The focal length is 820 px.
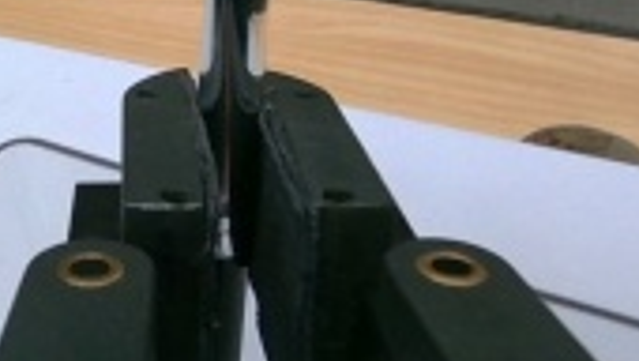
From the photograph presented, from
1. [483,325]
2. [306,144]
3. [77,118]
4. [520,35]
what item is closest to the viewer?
[483,325]

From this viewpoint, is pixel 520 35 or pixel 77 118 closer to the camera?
pixel 77 118

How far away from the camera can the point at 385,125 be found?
11.86 inches

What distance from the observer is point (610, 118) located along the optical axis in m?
0.332

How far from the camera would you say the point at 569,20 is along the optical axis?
134.1 centimetres

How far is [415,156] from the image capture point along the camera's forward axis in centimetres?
29.1

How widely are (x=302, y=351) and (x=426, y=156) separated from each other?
21.3 centimetres

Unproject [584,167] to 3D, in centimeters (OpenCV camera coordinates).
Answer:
(8.3, -0.5, 28.8)

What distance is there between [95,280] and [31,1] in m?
0.351

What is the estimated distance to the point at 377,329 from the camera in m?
0.079

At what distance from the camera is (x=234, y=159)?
9.9 centimetres

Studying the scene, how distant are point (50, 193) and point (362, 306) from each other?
3.49 inches

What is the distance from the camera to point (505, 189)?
280 millimetres

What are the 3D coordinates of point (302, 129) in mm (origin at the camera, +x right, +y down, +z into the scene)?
(-2, -6, 92)

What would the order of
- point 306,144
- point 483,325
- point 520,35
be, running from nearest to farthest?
point 483,325 < point 306,144 < point 520,35

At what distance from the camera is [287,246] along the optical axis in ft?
0.277

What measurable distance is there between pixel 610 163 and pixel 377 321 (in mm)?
229

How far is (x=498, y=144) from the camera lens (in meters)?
0.295

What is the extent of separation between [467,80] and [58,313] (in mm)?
298

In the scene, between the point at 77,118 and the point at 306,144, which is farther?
the point at 77,118

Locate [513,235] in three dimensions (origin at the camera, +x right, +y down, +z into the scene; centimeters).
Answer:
(5.6, 1.6, 26.7)
